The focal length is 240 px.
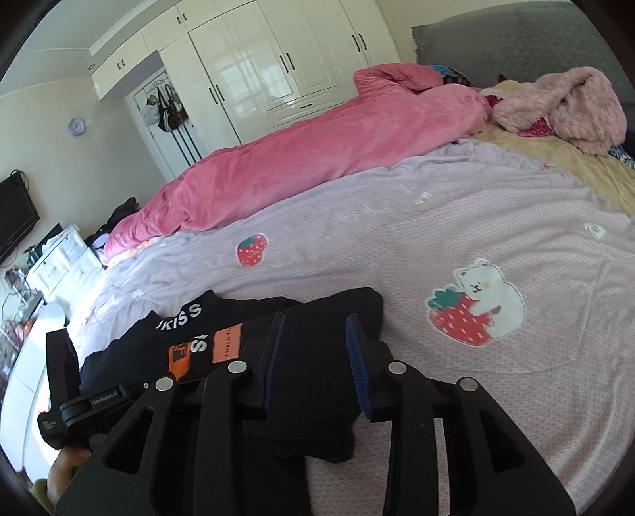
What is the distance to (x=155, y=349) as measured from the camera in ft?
0.902

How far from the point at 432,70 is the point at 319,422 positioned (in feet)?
4.179

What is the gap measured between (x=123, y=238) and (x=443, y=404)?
112.4 cm

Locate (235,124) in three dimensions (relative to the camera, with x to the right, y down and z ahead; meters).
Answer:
(-0.858, -1.464, 2.211)

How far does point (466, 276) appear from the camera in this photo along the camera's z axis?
0.677ft

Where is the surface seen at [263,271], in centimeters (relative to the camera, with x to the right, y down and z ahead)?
(-7.2, 1.4, 33.0)

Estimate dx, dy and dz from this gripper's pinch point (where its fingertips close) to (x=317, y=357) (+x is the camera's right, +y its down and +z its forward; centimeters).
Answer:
(0.0, 3.6, 4.3)

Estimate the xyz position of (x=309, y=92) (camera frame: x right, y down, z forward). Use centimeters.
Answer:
(-6.6, -175.6, 209.9)

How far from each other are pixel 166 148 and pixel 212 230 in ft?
10.678

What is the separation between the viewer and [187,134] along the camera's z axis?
8.735 feet

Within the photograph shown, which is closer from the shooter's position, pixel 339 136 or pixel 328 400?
pixel 328 400

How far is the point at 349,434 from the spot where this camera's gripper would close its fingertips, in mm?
82

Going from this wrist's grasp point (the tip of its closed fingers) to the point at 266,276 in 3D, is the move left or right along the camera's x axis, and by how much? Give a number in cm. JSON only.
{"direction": "left", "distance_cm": 6.6}

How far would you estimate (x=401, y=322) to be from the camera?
0.657ft

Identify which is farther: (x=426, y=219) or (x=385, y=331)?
(x=426, y=219)

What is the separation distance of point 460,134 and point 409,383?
570 millimetres

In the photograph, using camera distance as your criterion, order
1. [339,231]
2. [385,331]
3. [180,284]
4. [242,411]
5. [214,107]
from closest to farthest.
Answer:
[242,411] → [385,331] → [339,231] → [180,284] → [214,107]

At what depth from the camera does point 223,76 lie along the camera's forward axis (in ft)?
6.071

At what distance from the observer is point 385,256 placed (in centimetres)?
26.5

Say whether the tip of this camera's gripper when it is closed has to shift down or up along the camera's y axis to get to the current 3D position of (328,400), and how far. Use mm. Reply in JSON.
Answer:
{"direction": "down", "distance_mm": 59}

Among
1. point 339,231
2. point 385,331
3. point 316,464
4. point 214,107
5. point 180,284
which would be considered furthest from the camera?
point 214,107

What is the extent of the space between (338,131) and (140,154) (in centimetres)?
335.3

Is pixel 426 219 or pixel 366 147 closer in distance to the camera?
pixel 426 219

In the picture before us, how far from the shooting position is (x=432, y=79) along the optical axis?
0.759 metres

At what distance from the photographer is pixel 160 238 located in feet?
2.288

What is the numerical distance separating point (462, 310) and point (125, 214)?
2.529 metres

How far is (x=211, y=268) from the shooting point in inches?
15.45
